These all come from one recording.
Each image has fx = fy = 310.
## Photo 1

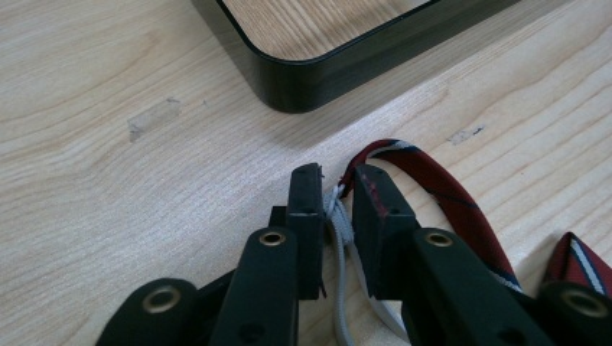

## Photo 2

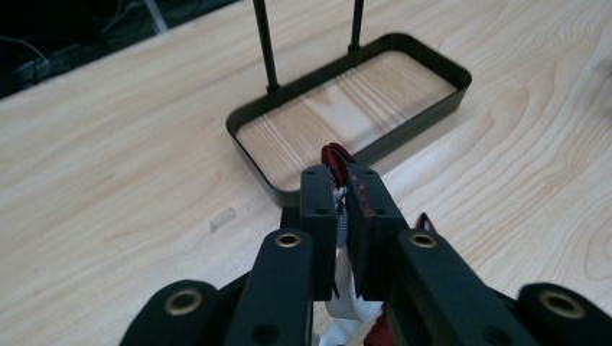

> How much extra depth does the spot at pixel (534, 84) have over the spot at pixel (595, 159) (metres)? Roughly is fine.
0.05 m
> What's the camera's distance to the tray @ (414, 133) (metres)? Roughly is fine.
0.26 m
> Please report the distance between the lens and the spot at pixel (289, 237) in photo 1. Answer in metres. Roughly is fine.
0.07 m
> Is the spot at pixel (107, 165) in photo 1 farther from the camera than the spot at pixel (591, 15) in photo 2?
Nope
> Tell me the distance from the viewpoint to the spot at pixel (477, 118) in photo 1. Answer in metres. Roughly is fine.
0.13 m
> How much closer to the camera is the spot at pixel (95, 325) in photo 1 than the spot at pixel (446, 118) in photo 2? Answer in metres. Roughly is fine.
0.18 m
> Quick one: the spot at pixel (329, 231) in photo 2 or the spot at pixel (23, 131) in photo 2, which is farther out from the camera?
The spot at pixel (23, 131) in photo 2
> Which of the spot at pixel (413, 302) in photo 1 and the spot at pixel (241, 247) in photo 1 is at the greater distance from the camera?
The spot at pixel (241, 247) in photo 1
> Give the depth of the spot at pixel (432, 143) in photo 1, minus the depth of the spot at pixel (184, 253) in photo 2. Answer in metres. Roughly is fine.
-0.10 m
